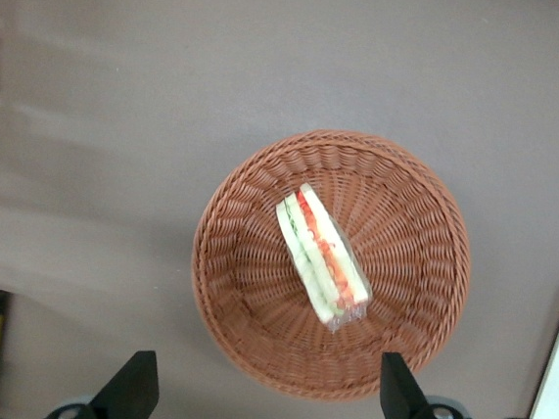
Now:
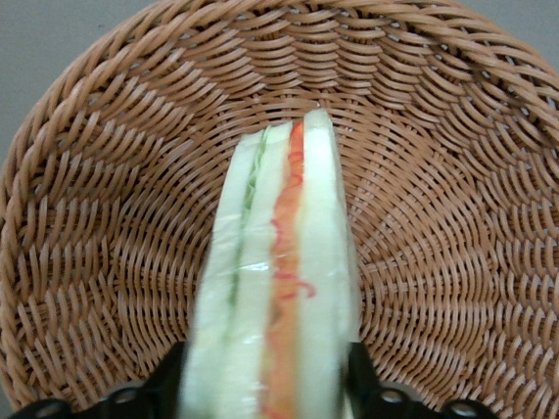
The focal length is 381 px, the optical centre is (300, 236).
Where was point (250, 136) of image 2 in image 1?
[279, 204]
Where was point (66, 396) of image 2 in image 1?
[242, 343]
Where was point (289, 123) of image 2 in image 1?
[293, 193]
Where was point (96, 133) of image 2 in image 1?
[220, 227]
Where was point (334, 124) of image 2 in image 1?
[312, 184]
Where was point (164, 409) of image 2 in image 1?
on the gripper
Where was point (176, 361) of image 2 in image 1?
on the gripper
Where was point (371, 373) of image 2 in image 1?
on the gripper
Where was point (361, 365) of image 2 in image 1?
on the gripper
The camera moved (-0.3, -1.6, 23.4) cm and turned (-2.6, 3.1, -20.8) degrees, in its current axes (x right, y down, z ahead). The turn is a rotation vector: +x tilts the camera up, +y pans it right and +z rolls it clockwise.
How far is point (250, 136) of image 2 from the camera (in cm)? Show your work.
Same point in image 1: (279, 204)
Lens distortion: small
Without the rotation = (279, 204) rotated by (2.6, -3.1, 20.8) degrees = (275, 178)
Shift in y = 178 - 136 = 42 px
Pixels from centre = 178 - 236 = -58 px
Depth = (focal length · move down - pixels from centre · move ahead) / shift = (381 · (-1.6) - (-58) · 23.4) / 42 = (-609.6 - (-1357.2)) / 42 = 747.6 / 42 = 17.8 cm
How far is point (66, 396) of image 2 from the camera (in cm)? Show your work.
Same point in image 1: (242, 343)
Lens distortion: small
Without the rotation = (242, 343) rotated by (2.6, -3.1, 20.8) degrees = (191, 295)
Shift in x = 191 - 66 = 125 px
Pixels from centre = 191 - 300 = -109 px
Depth = (focal length · move right - pixels from centre · move ahead) / shift = (381 · (-0.3) - (-109) · 23.4) / 125 = (-114.3 - (-2550.6)) / 125 = 2436.3 / 125 = 19.5 cm
